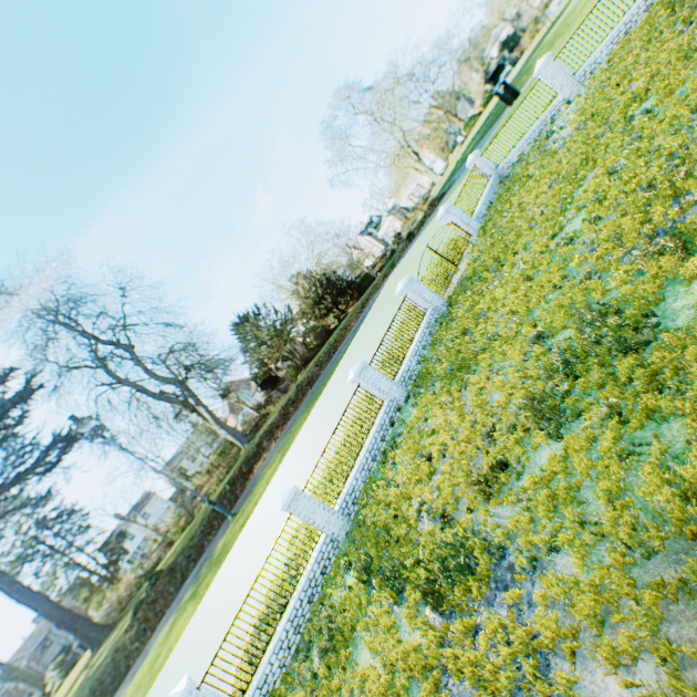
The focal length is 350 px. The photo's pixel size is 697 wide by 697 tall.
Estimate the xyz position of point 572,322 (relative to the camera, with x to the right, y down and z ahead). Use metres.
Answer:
(4.14, -0.48, 6.52)

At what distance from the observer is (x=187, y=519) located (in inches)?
2335

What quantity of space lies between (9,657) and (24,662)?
190 cm

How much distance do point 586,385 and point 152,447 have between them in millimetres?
66852

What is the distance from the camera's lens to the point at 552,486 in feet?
17.8

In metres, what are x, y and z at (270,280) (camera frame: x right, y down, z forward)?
(-14.13, -12.30, 64.11)

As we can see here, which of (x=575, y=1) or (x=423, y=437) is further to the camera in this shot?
(x=575, y=1)

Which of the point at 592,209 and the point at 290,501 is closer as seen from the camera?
the point at 592,209

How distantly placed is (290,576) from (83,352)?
188ft

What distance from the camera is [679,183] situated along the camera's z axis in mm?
6455

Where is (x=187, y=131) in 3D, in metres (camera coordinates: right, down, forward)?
(-23.89, -32.23, 52.55)

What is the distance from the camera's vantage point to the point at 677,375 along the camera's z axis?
4.60m

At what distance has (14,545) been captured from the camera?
4889cm

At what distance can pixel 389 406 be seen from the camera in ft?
46.5

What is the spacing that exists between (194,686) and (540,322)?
1324 cm

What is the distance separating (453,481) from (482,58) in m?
62.6

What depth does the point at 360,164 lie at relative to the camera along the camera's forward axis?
58461mm

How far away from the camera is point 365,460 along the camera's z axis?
43.0 feet

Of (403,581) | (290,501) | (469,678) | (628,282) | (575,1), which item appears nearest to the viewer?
(469,678)

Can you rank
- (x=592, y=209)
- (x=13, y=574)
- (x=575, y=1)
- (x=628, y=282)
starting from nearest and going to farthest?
(x=628, y=282) < (x=592, y=209) < (x=575, y=1) < (x=13, y=574)

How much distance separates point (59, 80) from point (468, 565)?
6626 cm

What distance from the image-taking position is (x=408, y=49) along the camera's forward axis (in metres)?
50.2

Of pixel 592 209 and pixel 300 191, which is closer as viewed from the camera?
pixel 592 209
